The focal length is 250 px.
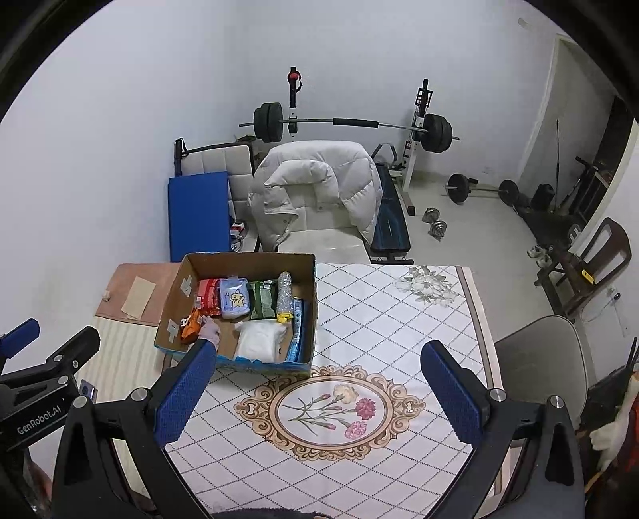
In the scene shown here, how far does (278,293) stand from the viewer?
54.9 cm

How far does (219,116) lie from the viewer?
1.324 metres

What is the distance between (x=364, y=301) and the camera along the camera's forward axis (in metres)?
0.599

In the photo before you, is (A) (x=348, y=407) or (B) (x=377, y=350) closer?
(A) (x=348, y=407)

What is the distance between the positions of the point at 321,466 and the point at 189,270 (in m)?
0.542

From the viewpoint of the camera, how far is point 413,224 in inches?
71.44

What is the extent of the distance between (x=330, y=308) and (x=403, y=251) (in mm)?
1121

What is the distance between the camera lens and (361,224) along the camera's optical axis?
42.28 inches

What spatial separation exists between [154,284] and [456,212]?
2.278m

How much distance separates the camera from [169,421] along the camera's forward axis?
6.5 cm

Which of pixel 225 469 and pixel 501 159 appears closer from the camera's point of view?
pixel 225 469

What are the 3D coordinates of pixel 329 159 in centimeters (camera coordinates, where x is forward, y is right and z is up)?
(92.5, 4.8, 44.9)

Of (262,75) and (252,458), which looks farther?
(262,75)

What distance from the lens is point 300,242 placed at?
1118 mm

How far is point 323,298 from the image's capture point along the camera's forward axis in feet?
1.983

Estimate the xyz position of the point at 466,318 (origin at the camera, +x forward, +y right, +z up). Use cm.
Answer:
(56.1, 39.4, -12.7)

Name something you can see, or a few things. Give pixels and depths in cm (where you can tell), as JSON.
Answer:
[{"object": "grey chair", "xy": [543, 359]}, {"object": "cardboard box", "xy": [310, 315]}, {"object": "diamond-patterned cloth", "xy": [383, 319], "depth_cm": 56.8}, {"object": "light blue pack", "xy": [235, 300], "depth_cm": 55.8}, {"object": "lilac cloth", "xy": [210, 329], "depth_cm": 49.9}]

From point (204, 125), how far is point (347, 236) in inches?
42.07
